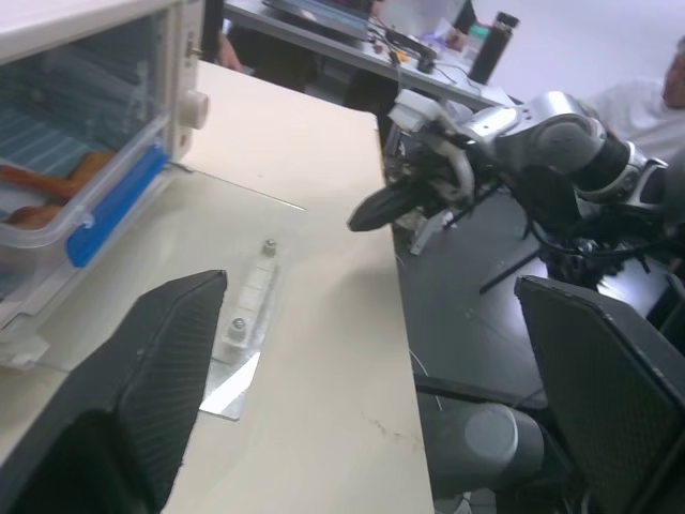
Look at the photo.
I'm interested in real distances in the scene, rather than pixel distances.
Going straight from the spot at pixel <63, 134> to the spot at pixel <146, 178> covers 9 cm.
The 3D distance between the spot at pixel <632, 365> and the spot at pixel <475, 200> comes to 33 cm.
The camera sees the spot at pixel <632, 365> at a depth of 6 cm.
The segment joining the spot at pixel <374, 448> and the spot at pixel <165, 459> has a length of 23 cm.
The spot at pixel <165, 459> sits 7 cm from the camera.
